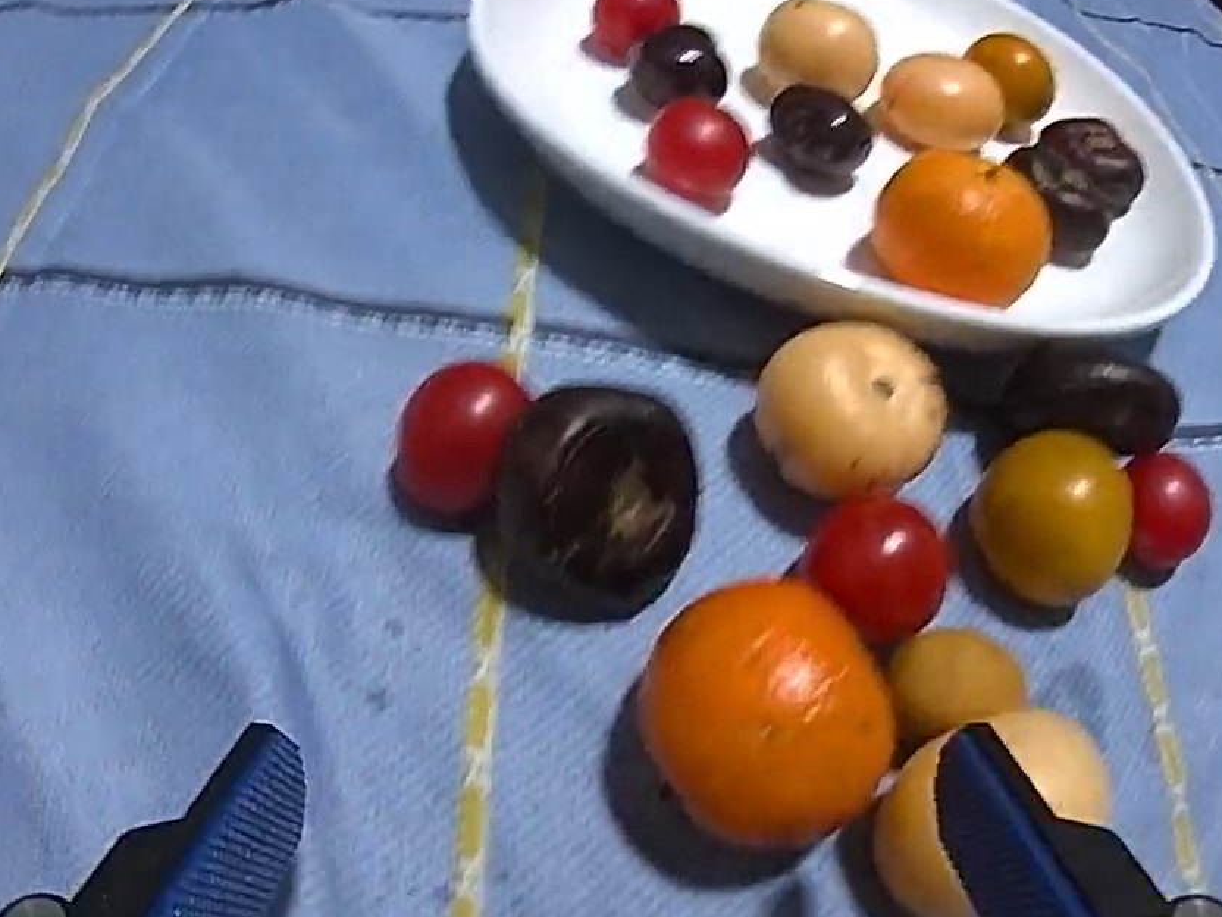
Which direction on screen, down or up, brings the orange at <764, 701> to the dark fruit at <601, 463>?
up
Relative to the white plate at <911, 18>, which way is the dark fruit at <601, 463> in the photo: right or left?
left
is the orange at <764, 701> less than 2.5cm across
Return a boolean.
false
Check this for me: is the dark fruit at <601, 463> wider than 7cm? Return a boolean.
false
